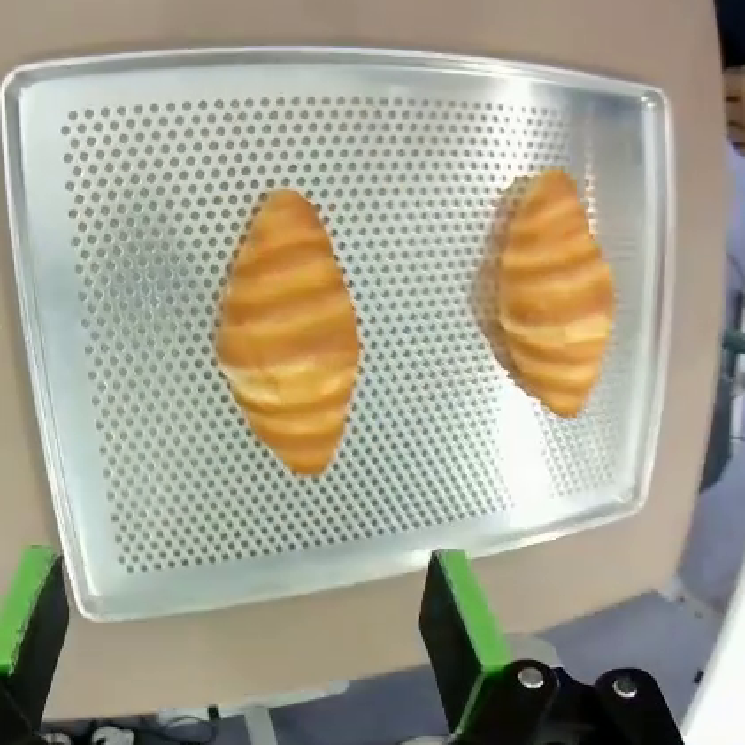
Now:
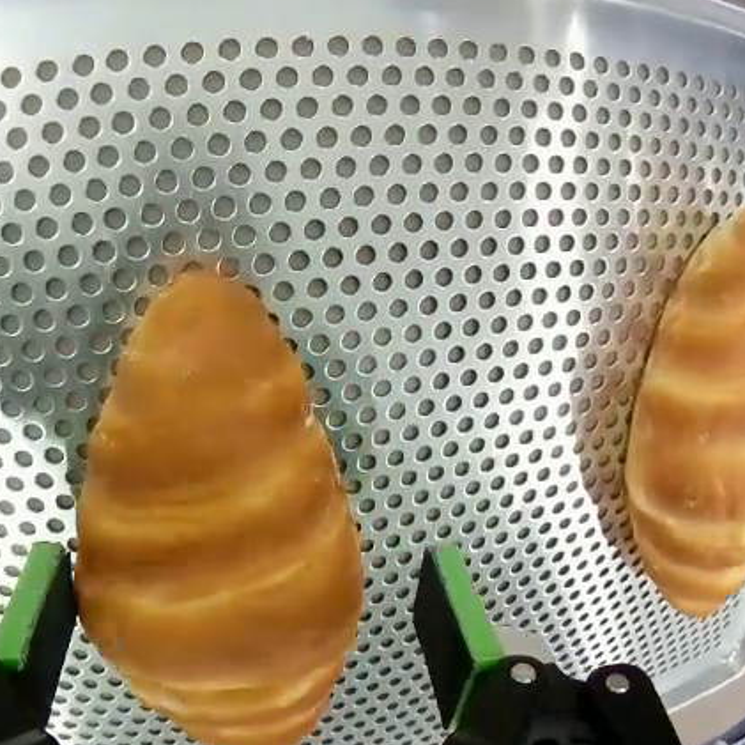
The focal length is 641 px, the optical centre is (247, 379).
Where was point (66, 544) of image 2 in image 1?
[206, 335]
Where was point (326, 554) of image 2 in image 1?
[343, 307]
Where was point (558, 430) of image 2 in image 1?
[460, 296]
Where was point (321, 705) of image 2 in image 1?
[342, 412]
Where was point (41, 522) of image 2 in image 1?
[195, 322]
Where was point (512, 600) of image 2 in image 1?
[445, 397]
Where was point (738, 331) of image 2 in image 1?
[546, 226]
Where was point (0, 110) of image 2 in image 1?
[197, 119]
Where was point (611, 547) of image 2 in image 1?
[503, 371]
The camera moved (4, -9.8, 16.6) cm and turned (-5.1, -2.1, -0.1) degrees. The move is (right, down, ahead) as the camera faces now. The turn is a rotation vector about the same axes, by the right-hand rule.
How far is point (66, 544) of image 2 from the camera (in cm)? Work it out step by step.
Same point in image 1: (206, 335)
Lens distortion: too large to triangulate
Estimated depth ~ 16.7 cm
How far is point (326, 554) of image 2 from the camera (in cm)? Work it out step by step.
Same point in image 1: (343, 307)
Lens distortion: small
Without the rotation = (343, 307) rotated by (5.1, 2.1, 0.1) degrees = (369, 248)
Shift in y = 248 - 554 = -306 px
Pixels from centre = 248 - 379 = -131 px
Depth = (focal length * move down - pixels from centre * move ahead) / shift = (641 * (-9.8) - (-131) * 16.6) / (-306) = (-6281.8 - (-2174.6)) / (-306) = -4107.2 / (-306) = 13.4 cm
